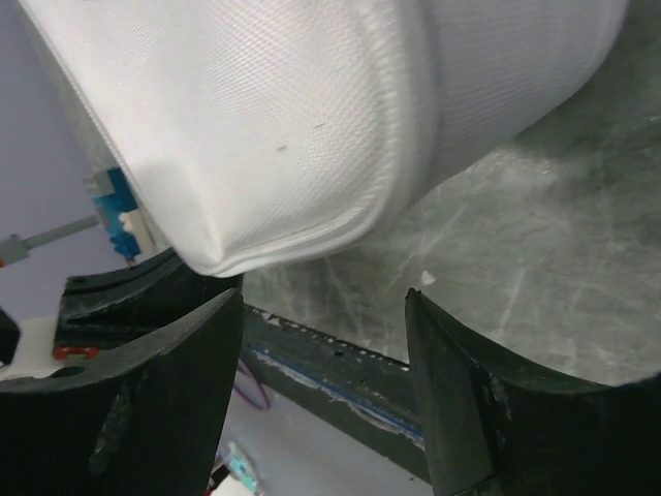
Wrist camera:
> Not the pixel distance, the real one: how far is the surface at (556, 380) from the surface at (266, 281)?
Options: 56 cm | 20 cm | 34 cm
34 cm
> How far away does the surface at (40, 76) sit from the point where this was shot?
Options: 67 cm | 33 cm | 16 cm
67 cm
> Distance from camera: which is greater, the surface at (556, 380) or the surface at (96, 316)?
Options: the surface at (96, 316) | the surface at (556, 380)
the surface at (96, 316)
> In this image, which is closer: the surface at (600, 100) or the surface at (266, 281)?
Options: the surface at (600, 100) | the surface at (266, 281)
the surface at (600, 100)
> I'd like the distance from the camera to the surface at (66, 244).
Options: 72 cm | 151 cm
72 cm
